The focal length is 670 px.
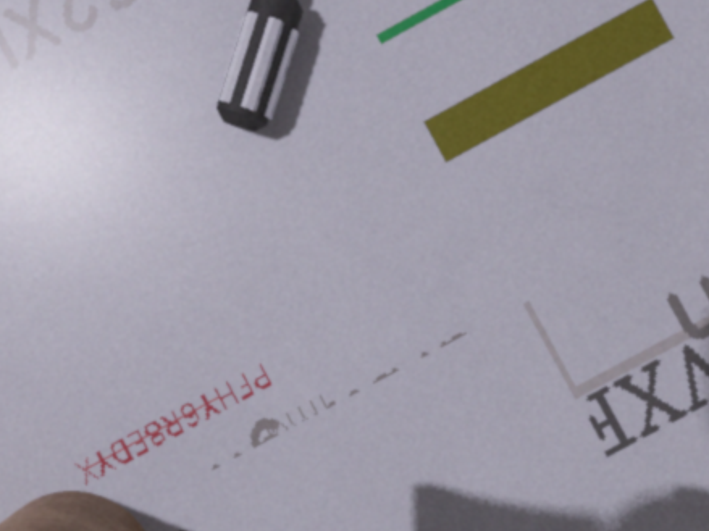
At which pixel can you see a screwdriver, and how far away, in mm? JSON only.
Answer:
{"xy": [272, 23], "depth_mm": 187}

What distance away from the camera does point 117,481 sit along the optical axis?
21.1 centimetres

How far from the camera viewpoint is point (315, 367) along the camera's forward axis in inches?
8.17

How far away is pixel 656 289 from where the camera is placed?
203 millimetres

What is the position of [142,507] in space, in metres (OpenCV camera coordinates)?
(-0.066, 0.075, 0.211)

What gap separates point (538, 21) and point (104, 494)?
199mm

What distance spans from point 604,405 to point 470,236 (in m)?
0.066

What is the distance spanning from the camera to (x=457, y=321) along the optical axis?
20.6 centimetres

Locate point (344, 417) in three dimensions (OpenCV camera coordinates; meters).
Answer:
(-0.003, 0.047, 0.208)

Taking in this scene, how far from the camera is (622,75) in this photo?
0.201m

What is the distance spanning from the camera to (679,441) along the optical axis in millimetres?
205

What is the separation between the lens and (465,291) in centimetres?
20.5

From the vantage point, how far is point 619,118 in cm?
20.2
